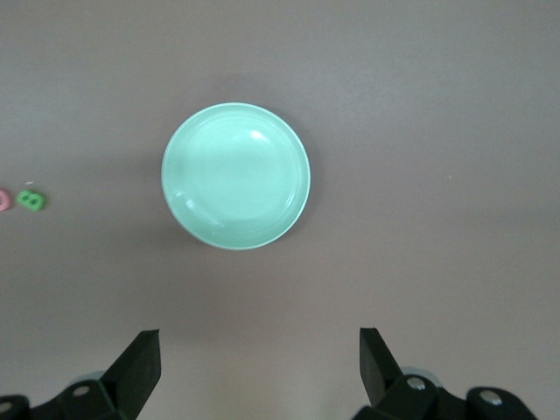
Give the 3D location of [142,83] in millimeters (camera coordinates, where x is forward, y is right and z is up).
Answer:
(449, -187, 171)

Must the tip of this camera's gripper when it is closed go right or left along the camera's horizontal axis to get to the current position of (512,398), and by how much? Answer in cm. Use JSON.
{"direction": "right", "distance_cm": 7.5}

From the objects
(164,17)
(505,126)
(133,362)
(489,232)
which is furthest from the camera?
(489,232)

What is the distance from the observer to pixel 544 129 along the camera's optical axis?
0.46 m

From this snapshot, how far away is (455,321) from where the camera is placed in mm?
532

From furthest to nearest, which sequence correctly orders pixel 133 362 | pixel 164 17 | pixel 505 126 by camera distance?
pixel 505 126
pixel 164 17
pixel 133 362

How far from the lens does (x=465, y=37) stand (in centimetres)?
43.0

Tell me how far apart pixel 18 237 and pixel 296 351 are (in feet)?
1.51

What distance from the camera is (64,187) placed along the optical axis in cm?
48.4

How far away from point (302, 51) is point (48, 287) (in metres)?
0.52

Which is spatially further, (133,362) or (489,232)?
(489,232)

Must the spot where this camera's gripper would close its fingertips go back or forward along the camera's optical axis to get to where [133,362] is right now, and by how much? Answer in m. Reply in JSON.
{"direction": "back", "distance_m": 0.042}

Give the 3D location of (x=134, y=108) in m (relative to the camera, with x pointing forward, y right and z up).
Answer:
(0.456, -0.200, 0.140)

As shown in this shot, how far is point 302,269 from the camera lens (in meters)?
0.51

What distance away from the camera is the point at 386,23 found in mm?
427

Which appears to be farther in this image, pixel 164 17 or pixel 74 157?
pixel 74 157

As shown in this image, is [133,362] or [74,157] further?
[74,157]

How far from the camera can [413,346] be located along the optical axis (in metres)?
0.54

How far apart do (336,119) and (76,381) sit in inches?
23.62

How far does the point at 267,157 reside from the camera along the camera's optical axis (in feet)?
1.53

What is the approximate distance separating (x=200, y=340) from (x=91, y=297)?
18.5cm

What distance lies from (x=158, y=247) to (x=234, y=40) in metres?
0.31

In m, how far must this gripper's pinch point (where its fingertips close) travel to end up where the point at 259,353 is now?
0.42

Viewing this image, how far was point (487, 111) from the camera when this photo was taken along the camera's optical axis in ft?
1.48

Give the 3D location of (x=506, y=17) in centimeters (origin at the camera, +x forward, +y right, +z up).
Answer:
(42.3, 28.2, 24.5)

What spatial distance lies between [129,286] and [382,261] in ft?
1.28

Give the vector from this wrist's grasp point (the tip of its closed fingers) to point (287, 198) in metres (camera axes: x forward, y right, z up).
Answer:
(0.313, 0.018, 0.078)
